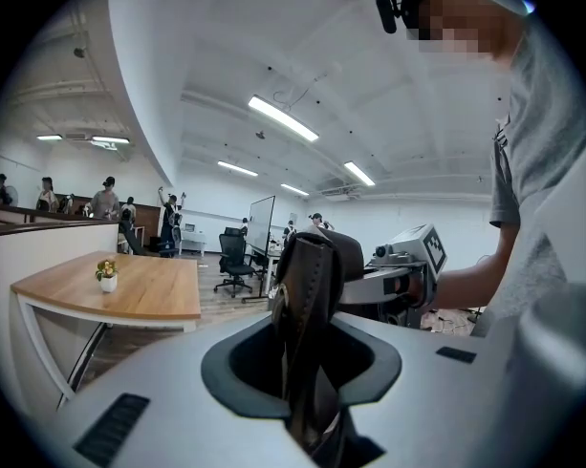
In this image, is the point at (226, 229) over 1.3 m away from the camera?
yes
The point at (232, 113) — depth?
The range from the camera to the point at (232, 113) is 2.4 m.
Compare the depth of the point at (246, 299) and the point at (201, 279). Which is farther?
Between the point at (246, 299) and the point at (201, 279), the more distant from the lens is the point at (201, 279).
What's the range from the camera to the point at (219, 205)?
The camera's distance to the point at (219, 205) comes out to 4.9 m.
What's the camera depth reading for the point at (207, 203)?
In this image, the depth of the point at (207, 203) is roughly 4.7 m.
Check whether the distance from the camera to the point at (344, 300) is below 0.2 m.
yes
